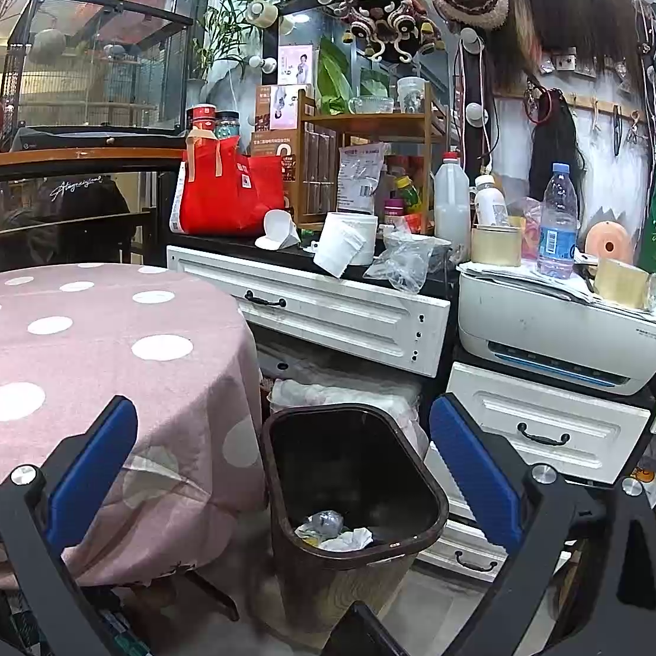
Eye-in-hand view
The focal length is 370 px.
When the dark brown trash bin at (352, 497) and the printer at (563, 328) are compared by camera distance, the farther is the dark brown trash bin.
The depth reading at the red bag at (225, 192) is 89.9 cm.
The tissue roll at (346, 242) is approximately 10.9 cm in width.
